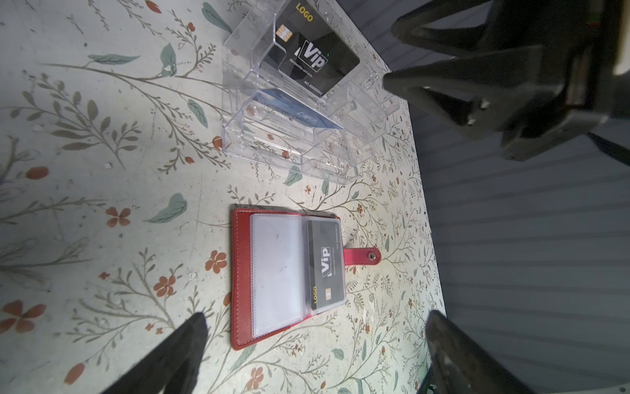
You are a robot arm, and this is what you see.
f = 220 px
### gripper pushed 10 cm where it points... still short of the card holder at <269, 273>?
no

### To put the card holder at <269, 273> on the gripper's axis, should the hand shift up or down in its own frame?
down

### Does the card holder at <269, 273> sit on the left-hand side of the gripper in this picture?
yes

